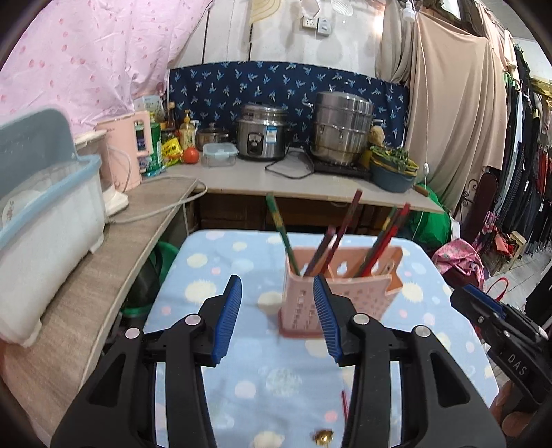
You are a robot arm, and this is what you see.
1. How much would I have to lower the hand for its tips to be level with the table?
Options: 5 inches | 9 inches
9 inches
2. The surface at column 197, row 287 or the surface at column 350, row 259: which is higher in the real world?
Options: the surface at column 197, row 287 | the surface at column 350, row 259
the surface at column 350, row 259
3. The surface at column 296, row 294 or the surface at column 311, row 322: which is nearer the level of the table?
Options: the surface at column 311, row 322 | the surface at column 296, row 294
the surface at column 311, row 322
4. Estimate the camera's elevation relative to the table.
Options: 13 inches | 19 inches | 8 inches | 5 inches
13 inches
